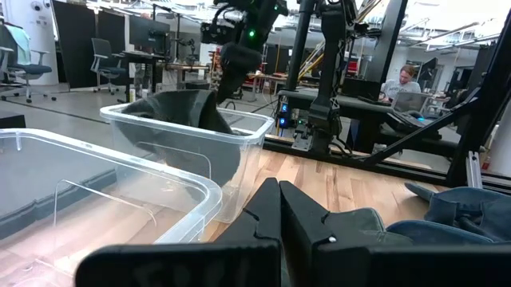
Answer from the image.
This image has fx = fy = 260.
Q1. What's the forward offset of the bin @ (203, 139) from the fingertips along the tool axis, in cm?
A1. Roughly 27.6 centimeters

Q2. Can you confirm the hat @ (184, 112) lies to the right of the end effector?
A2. Nope

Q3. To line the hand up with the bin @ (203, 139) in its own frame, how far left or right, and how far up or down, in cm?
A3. Left by 9.4 centimeters, down by 7.0 centimeters

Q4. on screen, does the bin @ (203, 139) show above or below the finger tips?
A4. Above

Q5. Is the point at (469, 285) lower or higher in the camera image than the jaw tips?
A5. Lower

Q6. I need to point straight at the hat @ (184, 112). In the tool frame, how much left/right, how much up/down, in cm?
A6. Left by 15.3 centimeters, down by 5.2 centimeters

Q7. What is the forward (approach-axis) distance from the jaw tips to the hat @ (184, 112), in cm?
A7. Roughly 39.0 centimeters

